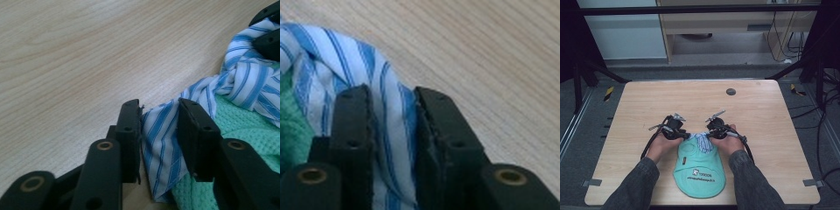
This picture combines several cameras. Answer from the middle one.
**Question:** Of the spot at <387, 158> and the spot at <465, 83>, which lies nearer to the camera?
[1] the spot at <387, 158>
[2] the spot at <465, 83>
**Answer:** 1

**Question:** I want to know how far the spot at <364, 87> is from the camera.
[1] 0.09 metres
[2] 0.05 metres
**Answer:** 1

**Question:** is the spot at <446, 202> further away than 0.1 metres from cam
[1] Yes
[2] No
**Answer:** 2

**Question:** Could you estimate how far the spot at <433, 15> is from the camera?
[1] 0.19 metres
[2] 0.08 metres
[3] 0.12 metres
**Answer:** 3

